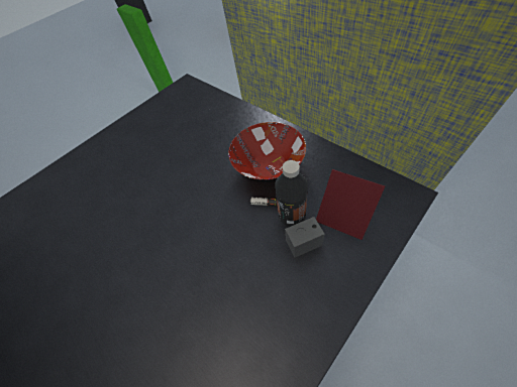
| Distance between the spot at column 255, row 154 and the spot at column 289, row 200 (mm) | 260 mm |
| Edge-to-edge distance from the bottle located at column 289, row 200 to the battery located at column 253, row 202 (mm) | 8 mm |
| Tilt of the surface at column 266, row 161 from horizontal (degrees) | 0° |
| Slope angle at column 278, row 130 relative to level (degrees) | 52° |
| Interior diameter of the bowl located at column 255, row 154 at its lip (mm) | 193 mm |
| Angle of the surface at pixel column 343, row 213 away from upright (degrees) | 35° |
